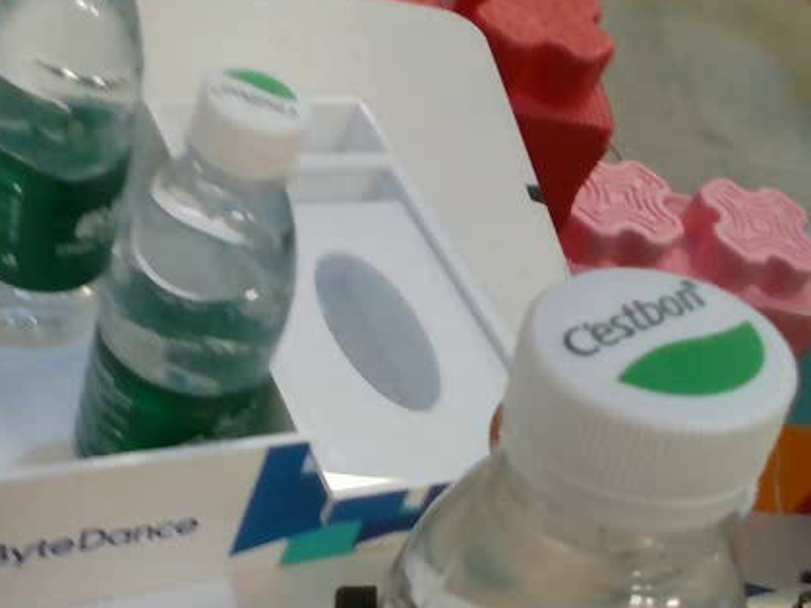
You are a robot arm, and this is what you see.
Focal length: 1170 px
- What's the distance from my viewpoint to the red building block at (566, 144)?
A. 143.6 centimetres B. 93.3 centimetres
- B. 93.3 centimetres
